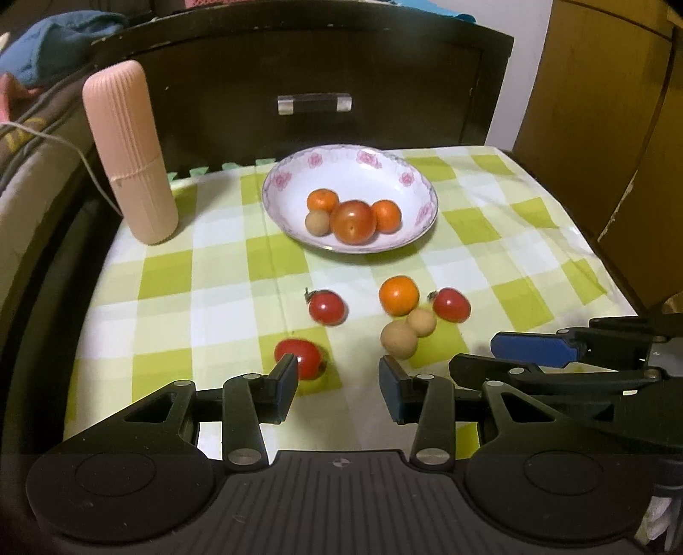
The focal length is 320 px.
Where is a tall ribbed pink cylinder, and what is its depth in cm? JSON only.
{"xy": [117, 103], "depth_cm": 17.3}
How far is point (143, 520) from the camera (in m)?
0.04
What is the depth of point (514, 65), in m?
0.68
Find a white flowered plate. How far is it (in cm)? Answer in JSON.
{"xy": [371, 176], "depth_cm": 37.6}
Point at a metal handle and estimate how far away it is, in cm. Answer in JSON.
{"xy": [309, 103], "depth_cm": 33.9}
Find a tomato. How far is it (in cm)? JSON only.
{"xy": [309, 359], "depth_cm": 21.8}
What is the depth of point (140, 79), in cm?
18.1
